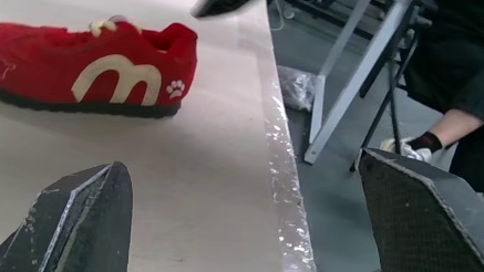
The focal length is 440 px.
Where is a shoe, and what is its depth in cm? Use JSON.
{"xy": [115, 68], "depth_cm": 29.9}
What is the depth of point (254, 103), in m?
0.386
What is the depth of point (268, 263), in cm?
25.0
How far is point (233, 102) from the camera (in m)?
0.377
